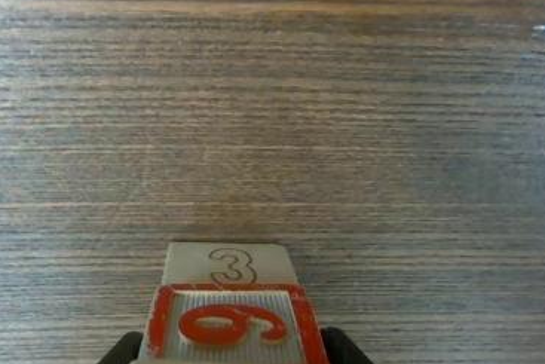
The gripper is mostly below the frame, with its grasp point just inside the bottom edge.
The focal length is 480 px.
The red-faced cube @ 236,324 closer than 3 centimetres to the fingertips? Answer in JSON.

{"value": true}

